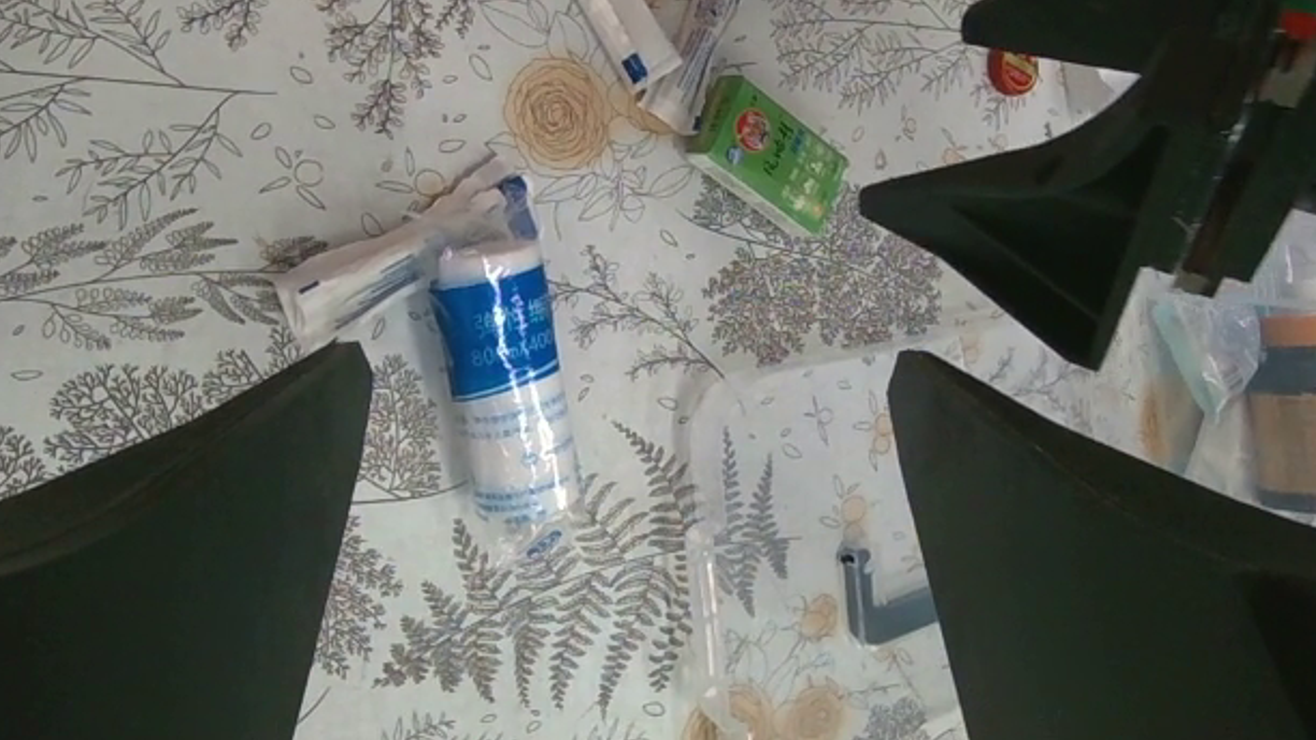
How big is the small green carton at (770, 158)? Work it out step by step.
True size ≈ 6.1 cm
Edge pixels: (704, 111), (833, 204)
Apparent size = √((833 - 704)² + (204 - 111)²) = 159 px
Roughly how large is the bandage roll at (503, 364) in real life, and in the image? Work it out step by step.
True size ≈ 8.5 cm
Edge pixels: (481, 245), (533, 522)
Apparent size = √((533 - 481)² + (522 - 245)²) = 282 px
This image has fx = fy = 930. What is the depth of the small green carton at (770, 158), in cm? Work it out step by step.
Distance = focal length · true size / apparent size = 930 · 6.1 / 159 = 35.7 cm
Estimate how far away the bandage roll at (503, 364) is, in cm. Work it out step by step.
Distance = focal length · true size / apparent size = 930 · 8.5 / 282 = 28.0 cm
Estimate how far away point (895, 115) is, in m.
0.390
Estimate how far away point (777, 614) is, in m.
0.355
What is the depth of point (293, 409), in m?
0.117
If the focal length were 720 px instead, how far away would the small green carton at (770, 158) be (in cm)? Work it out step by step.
Distance = focal length · true size / apparent size = 720 · 6.1 / 159 = 27.6 cm
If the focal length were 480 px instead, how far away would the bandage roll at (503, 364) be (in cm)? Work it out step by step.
Distance = focal length · true size / apparent size = 480 · 8.5 / 282 = 14.5 cm
